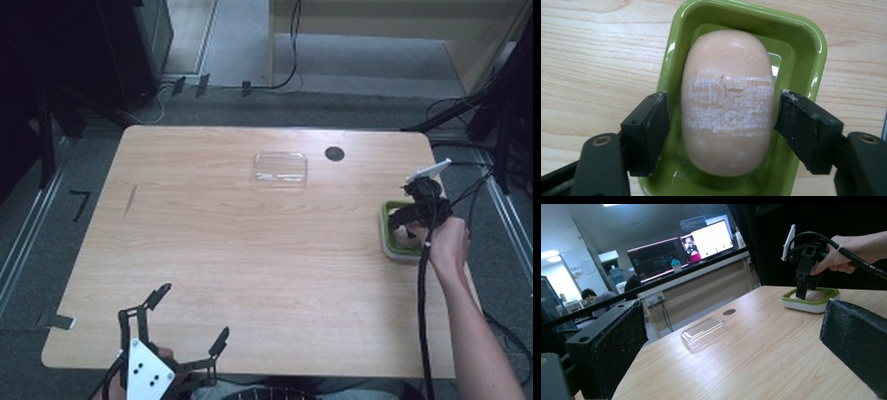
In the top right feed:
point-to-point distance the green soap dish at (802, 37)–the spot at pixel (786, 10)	47 mm.
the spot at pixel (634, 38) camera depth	134 mm.
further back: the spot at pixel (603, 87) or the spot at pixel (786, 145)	The spot at pixel (603, 87).
